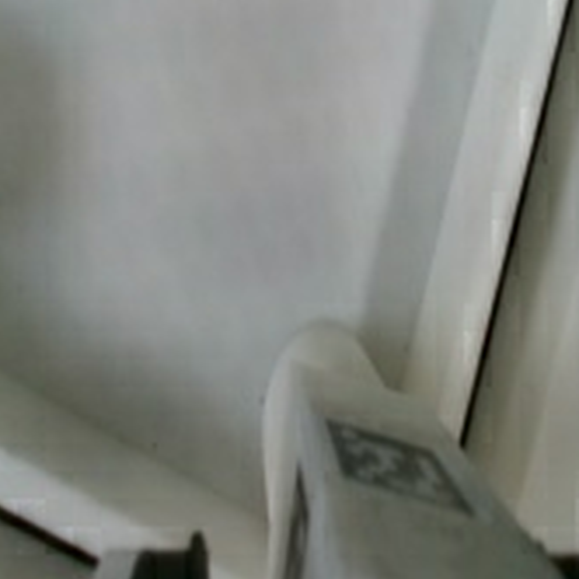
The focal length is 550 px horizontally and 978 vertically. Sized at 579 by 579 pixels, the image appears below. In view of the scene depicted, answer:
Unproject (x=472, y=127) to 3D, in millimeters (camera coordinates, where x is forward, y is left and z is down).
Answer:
(147, -50, -25)

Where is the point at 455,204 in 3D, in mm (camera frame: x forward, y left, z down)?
(149, -46, -13)

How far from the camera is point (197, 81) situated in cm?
14.1

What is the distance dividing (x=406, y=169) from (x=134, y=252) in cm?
7.3

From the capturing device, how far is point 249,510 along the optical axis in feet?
0.498

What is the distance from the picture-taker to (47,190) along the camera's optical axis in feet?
0.458

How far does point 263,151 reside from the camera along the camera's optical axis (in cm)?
14.5

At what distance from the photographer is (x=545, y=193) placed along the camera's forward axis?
0.144 metres

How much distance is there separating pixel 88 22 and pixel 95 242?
0.030 meters

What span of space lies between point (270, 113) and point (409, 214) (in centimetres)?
4.1

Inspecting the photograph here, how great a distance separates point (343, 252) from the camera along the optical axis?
0.149 meters

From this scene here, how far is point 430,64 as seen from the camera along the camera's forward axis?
0.485ft

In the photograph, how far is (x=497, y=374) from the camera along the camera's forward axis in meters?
0.146

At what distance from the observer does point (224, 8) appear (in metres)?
0.141

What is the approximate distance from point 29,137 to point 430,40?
0.336ft

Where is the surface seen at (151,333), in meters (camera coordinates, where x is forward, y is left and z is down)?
(0.145, 0.035, 0.006)

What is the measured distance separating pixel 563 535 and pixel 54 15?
144 mm
